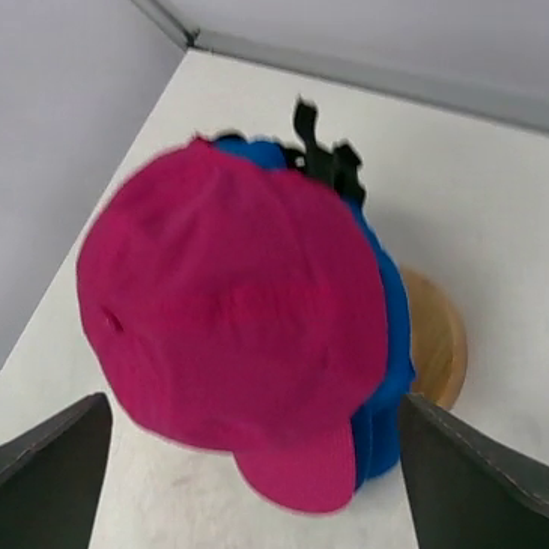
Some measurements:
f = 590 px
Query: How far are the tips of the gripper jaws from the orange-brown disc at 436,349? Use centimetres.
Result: 30.7
